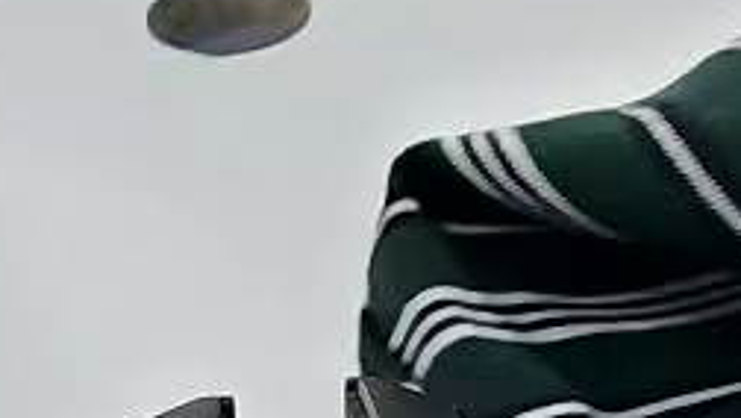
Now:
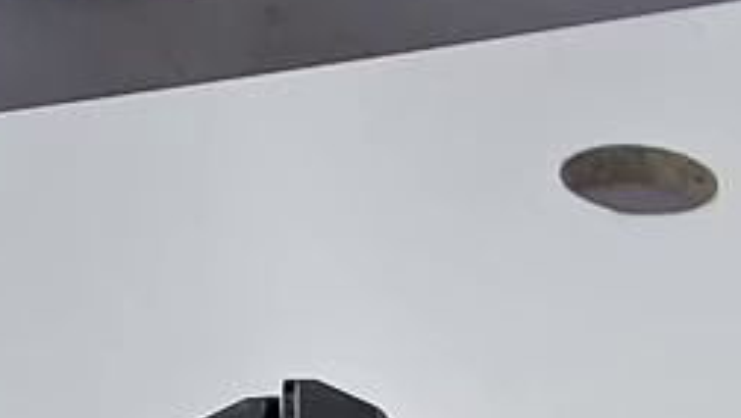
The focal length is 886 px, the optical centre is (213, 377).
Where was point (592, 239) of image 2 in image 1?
[189, 89]
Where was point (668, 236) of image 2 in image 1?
[258, 75]
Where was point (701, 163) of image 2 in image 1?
out of view
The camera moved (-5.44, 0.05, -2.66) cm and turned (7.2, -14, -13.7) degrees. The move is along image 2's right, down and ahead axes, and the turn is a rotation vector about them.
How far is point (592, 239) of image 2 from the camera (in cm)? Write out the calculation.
In image 1: (189, 89)
Lens distortion: small
Corrected for the turn = (189, 89) rotated by (-7.2, 14, 13.7) degrees = (461, 229)
Disparity in x = 461 − 592 = -131 px
Pixels from centre = 461 − 213 = 248 px
Depth = (focal length × move right − pixels from centre × move ahead) / disparity = (886 × (-5.44) − 248 × (-2.66)) / (-131) = (-4819.84 − (-659.68)) / (-131) = -4160.16 / (-131) = 31.8 cm
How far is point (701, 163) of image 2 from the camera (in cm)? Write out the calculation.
In image 1: out of view, so can't triangulate
Depth ≈ 35.3 cm
